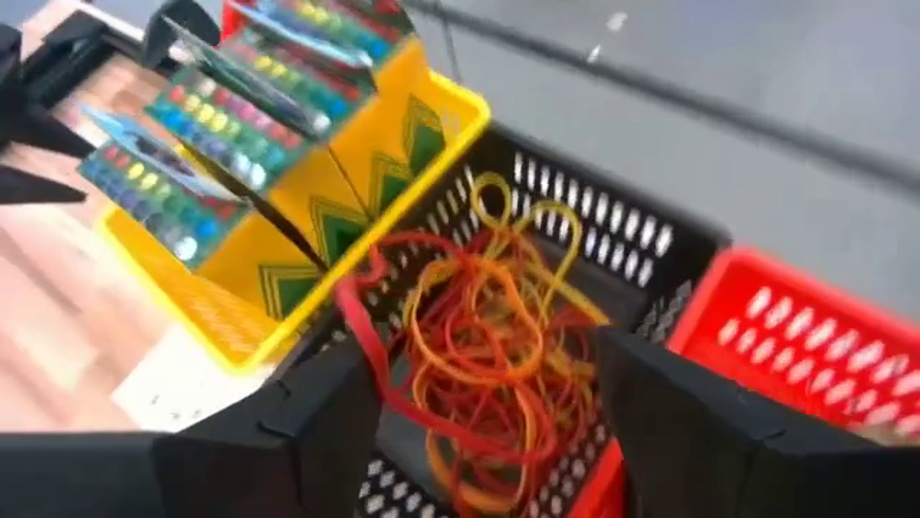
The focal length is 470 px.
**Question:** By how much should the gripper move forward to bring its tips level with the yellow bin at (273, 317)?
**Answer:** 60 millimetres.

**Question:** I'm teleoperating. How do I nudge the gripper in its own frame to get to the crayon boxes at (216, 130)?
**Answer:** Left: 92 millimetres, up: 42 millimetres and forward: 66 millimetres.

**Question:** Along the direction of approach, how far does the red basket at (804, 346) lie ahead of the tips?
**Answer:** 52 millimetres.

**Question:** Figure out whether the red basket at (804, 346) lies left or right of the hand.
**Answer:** Right.

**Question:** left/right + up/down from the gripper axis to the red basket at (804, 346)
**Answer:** Right: 117 millimetres and down: 32 millimetres.

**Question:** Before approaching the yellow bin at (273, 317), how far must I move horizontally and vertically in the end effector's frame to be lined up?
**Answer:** Left: 79 millimetres and down: 25 millimetres.

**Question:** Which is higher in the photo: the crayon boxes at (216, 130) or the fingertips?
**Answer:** The crayon boxes at (216, 130).

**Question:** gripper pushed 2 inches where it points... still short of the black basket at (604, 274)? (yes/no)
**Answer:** Yes.

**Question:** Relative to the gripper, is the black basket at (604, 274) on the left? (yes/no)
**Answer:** No.

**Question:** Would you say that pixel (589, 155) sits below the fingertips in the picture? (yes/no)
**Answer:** No.

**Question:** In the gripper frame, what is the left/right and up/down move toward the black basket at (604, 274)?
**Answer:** Right: 58 millimetres and down: 26 millimetres.

